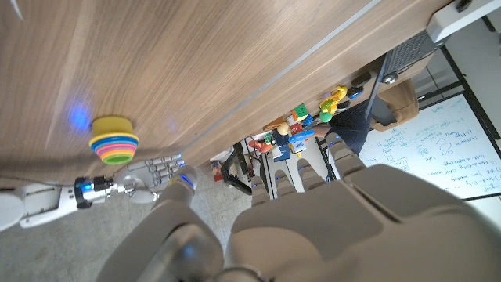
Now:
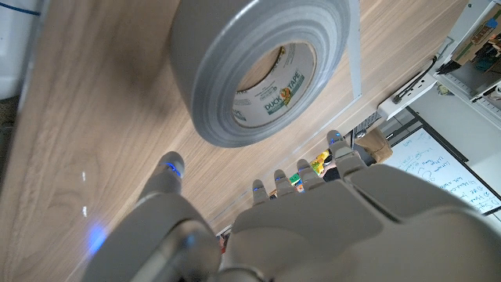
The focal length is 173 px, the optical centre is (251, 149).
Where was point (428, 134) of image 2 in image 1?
[466, 102]
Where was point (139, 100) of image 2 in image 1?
out of view
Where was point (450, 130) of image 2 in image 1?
[495, 103]
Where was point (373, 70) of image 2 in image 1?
out of view
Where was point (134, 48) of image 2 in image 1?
out of view
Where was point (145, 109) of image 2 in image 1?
out of view
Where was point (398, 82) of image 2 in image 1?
out of view
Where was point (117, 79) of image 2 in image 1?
out of view
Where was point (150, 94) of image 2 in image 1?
out of view
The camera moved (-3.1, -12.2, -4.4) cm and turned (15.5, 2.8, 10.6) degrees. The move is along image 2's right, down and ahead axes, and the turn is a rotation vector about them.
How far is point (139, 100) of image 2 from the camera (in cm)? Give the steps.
In image 1: out of view, so can't triangulate
Estimated depth ≈ 14.3 cm
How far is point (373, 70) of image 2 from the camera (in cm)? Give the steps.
In image 1: out of view, so can't triangulate
Estimated depth ≈ 32.6 cm
